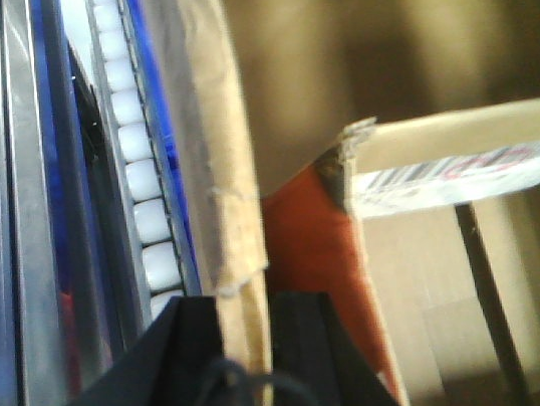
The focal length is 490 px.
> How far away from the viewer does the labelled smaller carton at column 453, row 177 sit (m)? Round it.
~0.20 m
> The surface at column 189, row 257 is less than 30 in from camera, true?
yes
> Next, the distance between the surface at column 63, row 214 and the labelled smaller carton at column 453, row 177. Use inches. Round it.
~11 in
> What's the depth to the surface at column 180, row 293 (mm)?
~338 mm
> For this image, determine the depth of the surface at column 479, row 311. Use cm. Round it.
~29 cm
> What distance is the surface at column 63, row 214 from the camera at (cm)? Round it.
~35 cm
